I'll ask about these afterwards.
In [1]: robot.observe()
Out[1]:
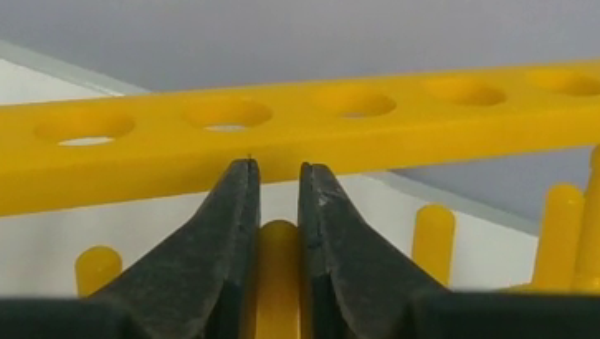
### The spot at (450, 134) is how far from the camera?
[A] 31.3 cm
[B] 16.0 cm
B

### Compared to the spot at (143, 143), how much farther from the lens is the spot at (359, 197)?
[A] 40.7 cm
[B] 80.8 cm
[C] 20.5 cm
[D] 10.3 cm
C

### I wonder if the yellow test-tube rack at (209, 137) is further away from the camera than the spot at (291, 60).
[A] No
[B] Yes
A

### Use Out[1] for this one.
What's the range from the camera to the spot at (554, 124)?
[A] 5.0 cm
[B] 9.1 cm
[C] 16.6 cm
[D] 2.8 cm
C

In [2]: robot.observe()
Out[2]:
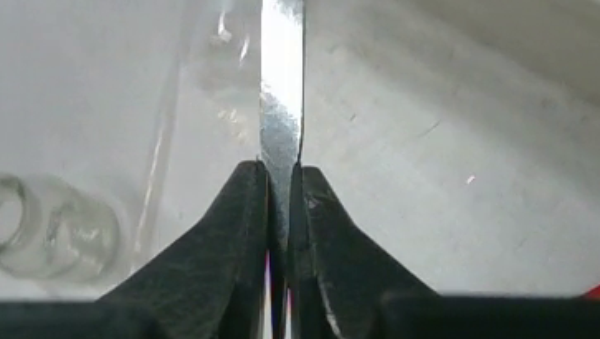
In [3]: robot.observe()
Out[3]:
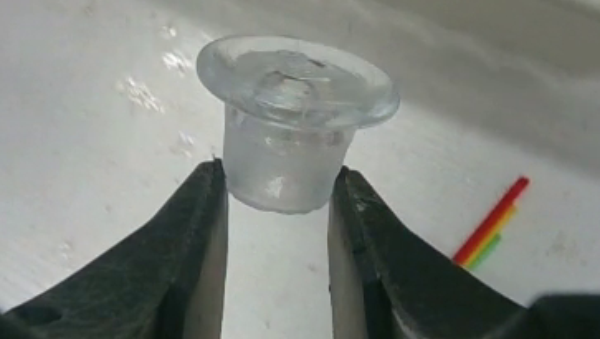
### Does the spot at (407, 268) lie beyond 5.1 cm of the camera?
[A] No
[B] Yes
B

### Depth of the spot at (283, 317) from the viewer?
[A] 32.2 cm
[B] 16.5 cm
A

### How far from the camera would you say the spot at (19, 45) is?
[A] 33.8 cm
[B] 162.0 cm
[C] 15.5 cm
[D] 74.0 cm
A

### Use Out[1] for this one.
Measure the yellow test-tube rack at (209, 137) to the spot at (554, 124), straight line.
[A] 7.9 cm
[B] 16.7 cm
A

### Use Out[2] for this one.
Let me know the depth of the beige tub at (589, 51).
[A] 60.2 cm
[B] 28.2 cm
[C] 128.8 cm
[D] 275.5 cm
B

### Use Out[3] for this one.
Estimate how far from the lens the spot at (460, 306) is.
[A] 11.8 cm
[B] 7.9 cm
B

